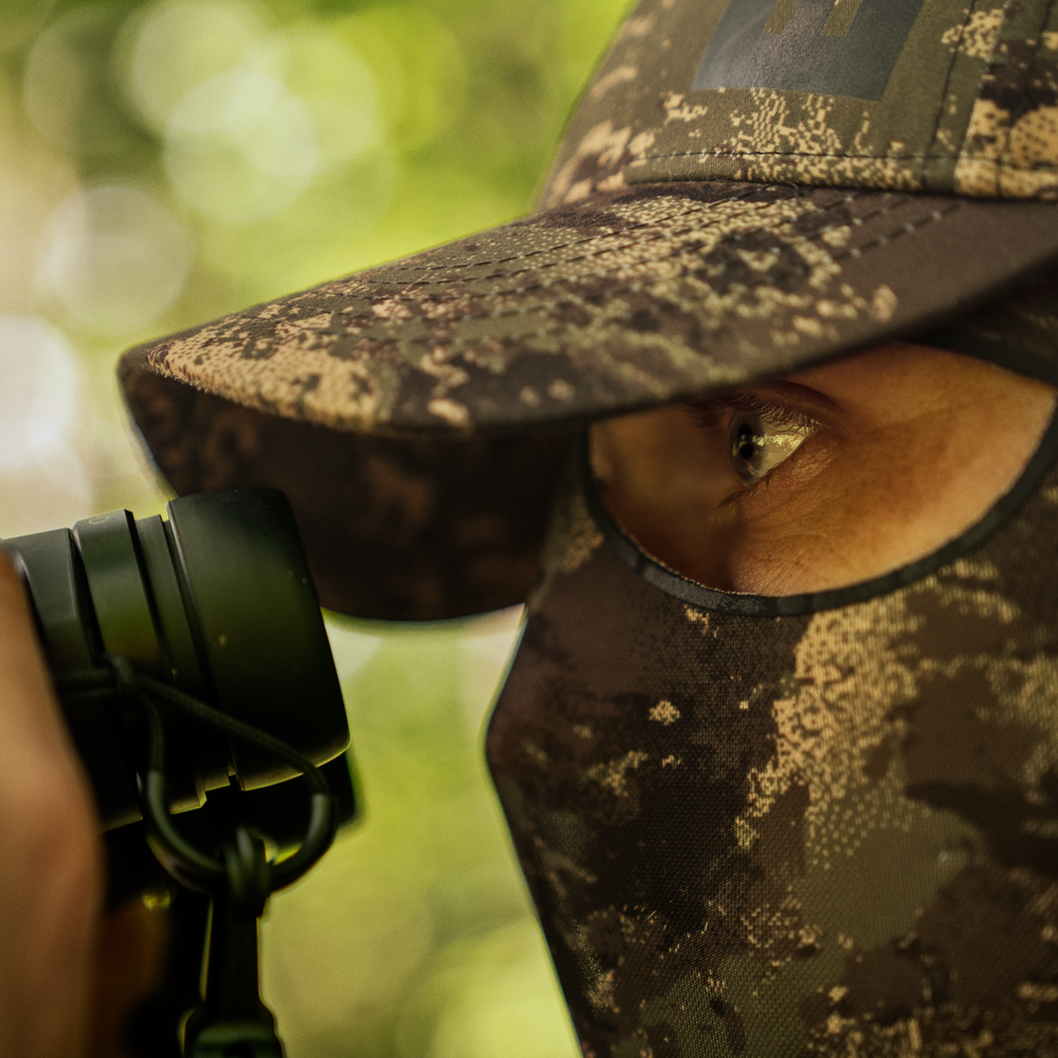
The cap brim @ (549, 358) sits 0.164 metres from the camera.
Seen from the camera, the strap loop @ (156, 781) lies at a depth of 0.166 metres.
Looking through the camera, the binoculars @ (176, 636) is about 0.181 metres away.
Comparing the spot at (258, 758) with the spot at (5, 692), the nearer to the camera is the spot at (5, 692).
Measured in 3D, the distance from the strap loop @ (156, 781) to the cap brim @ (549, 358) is 0.084 metres.
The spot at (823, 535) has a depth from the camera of 0.191 metres.
